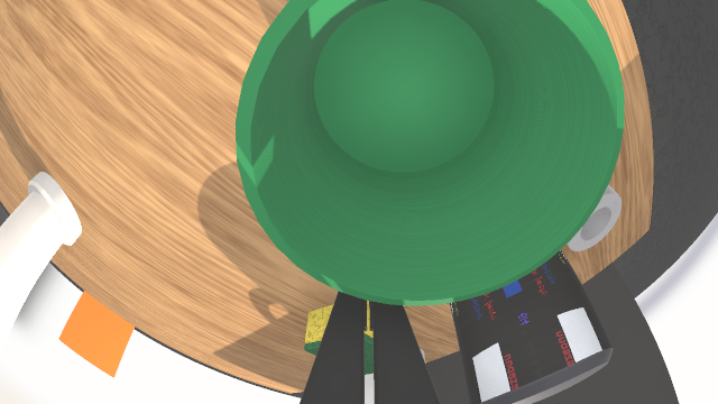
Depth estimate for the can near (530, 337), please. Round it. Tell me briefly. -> Around 8 centimeters.
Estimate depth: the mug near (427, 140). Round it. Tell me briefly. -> Close to 12 centimeters.
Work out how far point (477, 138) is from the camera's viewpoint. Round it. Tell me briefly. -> 12 centimeters from the camera.
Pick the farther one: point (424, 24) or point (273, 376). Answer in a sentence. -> Point (273, 376) is farther.
